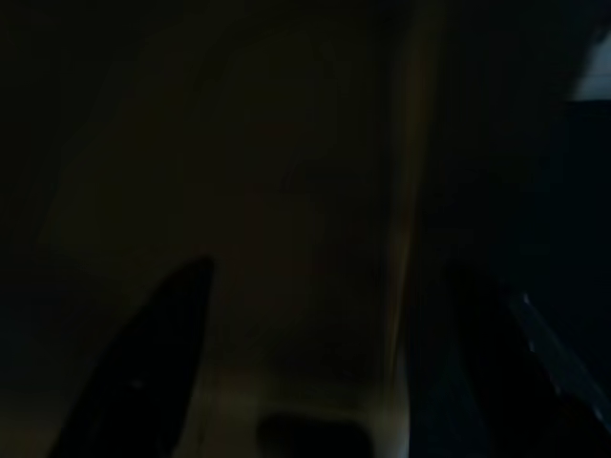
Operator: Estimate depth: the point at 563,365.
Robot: 6.9 centimeters from the camera.
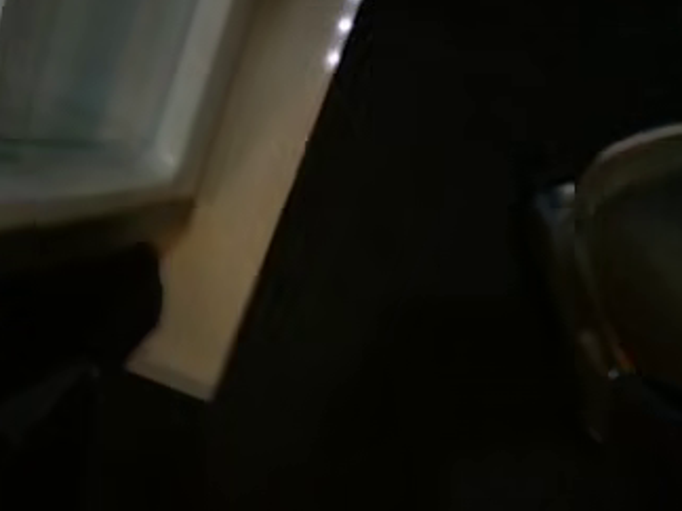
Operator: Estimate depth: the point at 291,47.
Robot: 64.0 centimeters from the camera.
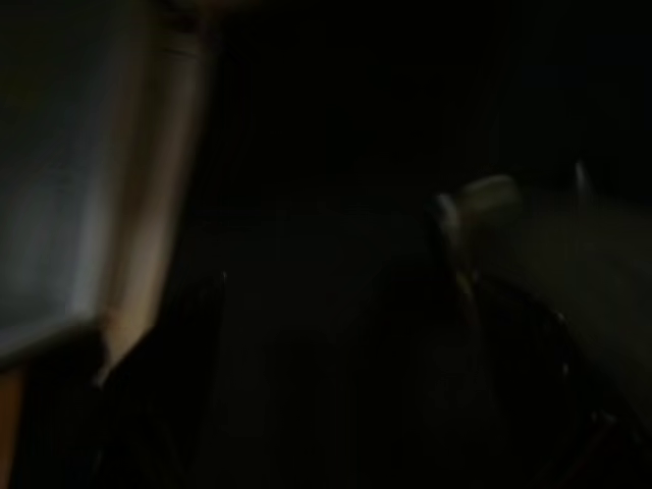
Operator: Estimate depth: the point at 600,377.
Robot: 6.8 centimeters from the camera.
